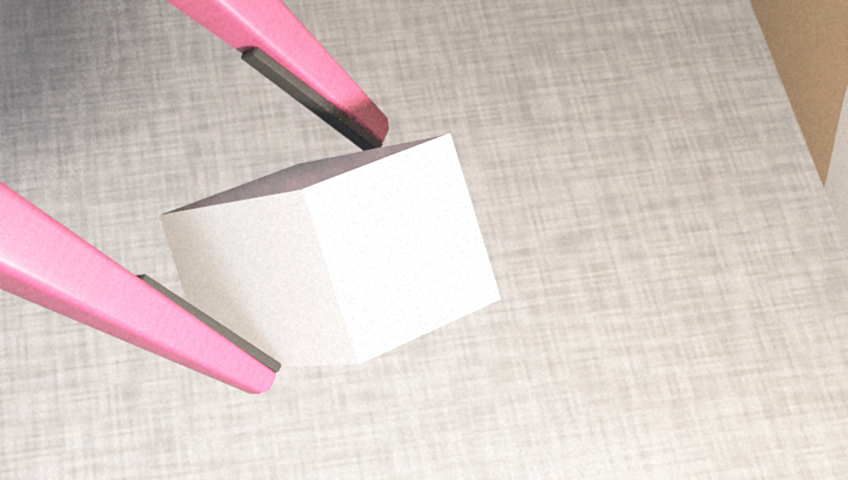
the surface at (422,211) / the block at (337,254) distance: 0.024 metres.
front-most of the surface at (422,211), the surface at (495,240): The surface at (422,211).
the surface at (823,252) or the block at (337,254) in front: The block at (337,254).
the surface at (440,234) z distance from camera: 0.396 metres.
estimated 3D distance, the surface at (440,234) to the surface at (495,240): 0.306 metres.
distance camera to the surface at (266,12): 0.400 metres.
